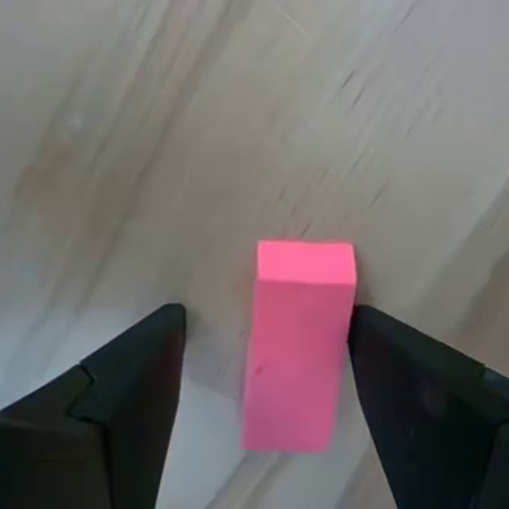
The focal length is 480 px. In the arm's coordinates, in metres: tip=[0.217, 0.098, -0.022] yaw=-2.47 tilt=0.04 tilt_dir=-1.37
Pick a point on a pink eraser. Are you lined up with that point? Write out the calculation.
Pink eraser: at (297, 345)
Going straight down, the gripper lands at: (275, 330)
Offset right in the image ≈ 0.003 m
Offset up in the image ≈ 0.001 m
Image right, in the arm's axes = (cos(yaw), sin(yaw)) = (cos(-2.47), sin(-2.47)) = (-0.783, -0.622)
Image up, in the arm's axes = (-sin(yaw), cos(yaw)) = (0.622, -0.783)
Move = offset right × image right + offset up × image up = 0.003 × (-0.783, -0.622) + 0.001 × (0.622, -0.783) = (-0.002, -0.003) m
Target = tip + move = (0.217, 0.098) + (-0.002, -0.003) = (0.215, 0.095) m
Length of the move = √((-0.002)² + (-0.003)²) = 0.004 m
Lined up (within 0.02 m)? 0.004 < 0.02, so yes
